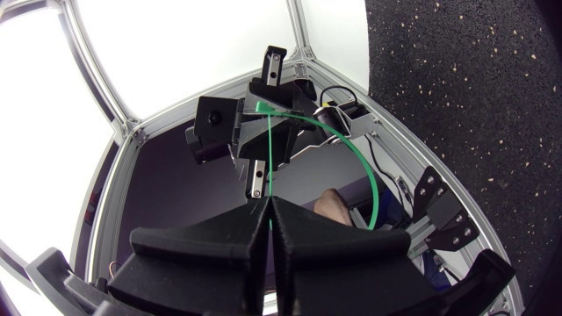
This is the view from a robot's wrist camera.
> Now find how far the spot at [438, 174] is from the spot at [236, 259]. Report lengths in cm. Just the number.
34.7
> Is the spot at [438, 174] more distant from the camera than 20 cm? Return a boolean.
True
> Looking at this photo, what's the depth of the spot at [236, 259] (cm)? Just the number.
3.6
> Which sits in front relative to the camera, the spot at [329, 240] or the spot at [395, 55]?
spot at [329, 240]
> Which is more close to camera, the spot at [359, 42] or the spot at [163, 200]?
spot at [359, 42]
